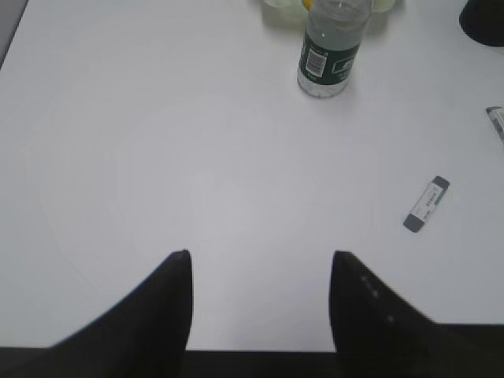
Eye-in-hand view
Could you tell me the side and height adjustment to line the gripper up with the bottle at x=336, y=21, in centimeters? Format: JSON Count right and up as positive. Answer: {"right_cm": 7.3, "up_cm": 7.9}
67 cm forward along the gripper axis — would that still leave it short of the bottle at x=336, y=21? Format: JSON Answer: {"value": false}
